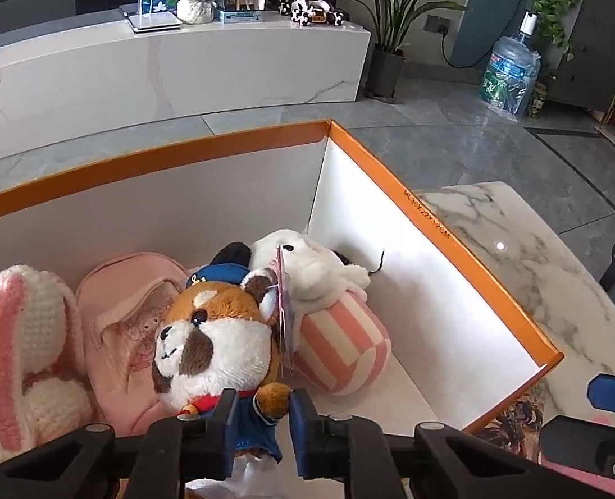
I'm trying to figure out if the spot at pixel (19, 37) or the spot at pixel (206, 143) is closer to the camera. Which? The spot at pixel (206, 143).
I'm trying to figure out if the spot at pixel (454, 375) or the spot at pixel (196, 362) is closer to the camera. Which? The spot at pixel (196, 362).
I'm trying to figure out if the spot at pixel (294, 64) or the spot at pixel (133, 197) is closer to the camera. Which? The spot at pixel (133, 197).
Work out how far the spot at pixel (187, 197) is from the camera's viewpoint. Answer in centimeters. 26.0 centimetres.
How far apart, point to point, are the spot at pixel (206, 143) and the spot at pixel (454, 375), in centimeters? 20.4 centimetres.
